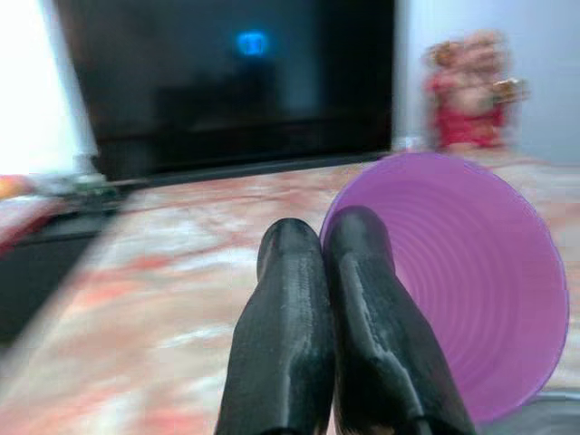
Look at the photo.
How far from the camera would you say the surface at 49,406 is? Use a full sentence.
The camera is separated from the surface at 49,406 by 0.284 m.
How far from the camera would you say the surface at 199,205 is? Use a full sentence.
The camera is separated from the surface at 199,205 by 0.720 m.
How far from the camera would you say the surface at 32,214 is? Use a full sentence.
The camera is separated from the surface at 32,214 by 0.741 m.
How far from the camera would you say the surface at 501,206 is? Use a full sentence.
The camera is separated from the surface at 501,206 by 0.117 m.
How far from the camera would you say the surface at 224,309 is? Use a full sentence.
The camera is separated from the surface at 224,309 by 0.386 m.
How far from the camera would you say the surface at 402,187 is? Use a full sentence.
The camera is separated from the surface at 402,187 by 0.127 m.
